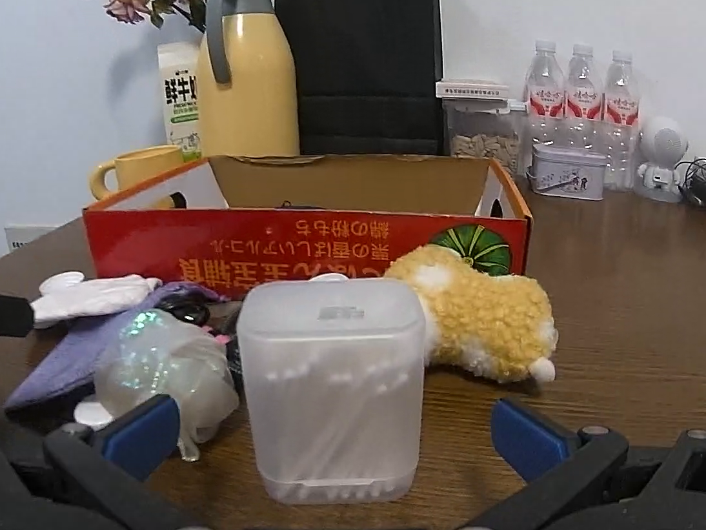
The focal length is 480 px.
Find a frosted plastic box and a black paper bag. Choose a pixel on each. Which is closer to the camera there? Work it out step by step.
Frosted plastic box: at (330, 354), depth ≈ 15.5 cm
Black paper bag: at (363, 31), depth ≈ 63.1 cm
Comparison: 15.5 < 63.1
Answer: frosted plastic box
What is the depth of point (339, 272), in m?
0.313
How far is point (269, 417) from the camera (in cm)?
16.7
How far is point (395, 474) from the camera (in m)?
0.177
